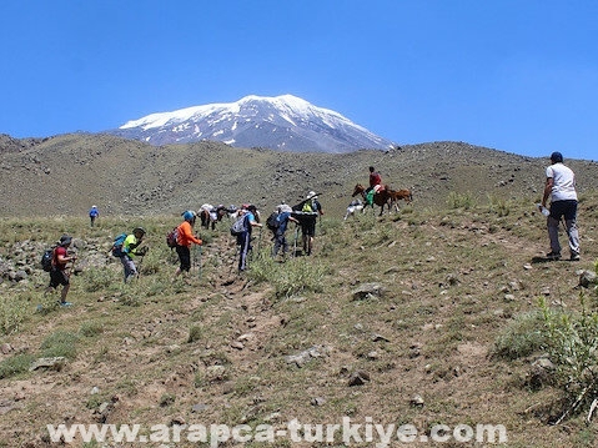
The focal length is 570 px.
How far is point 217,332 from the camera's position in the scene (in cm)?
900

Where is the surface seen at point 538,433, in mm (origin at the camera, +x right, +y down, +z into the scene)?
(1915, 1679, 4671)

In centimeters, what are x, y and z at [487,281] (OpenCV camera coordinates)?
(292, 89, 903)

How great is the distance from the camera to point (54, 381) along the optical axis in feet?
25.7

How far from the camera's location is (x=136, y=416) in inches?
253

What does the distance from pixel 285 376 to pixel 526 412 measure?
2744 mm

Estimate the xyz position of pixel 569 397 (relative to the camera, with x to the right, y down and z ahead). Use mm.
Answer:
(2272, 1457, 4911)

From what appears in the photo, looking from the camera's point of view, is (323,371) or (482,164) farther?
(482,164)

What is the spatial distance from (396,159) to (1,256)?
183 ft

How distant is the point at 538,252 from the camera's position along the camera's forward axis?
10.8m

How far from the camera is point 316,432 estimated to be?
5.39m

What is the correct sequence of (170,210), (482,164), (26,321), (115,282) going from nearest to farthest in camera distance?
(26,321) → (115,282) → (482,164) → (170,210)

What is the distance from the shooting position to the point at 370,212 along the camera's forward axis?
858 inches

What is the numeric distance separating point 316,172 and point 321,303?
214ft

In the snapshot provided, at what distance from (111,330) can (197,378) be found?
360cm

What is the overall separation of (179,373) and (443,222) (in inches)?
368

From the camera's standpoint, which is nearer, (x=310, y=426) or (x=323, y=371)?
(x=310, y=426)

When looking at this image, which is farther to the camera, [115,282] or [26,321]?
[115,282]

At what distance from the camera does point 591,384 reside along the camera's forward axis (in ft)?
15.8

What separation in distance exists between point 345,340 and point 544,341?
2.53m

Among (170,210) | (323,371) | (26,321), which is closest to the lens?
(323,371)

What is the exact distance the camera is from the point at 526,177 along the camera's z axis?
51.5m

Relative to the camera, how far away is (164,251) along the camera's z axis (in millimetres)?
17138
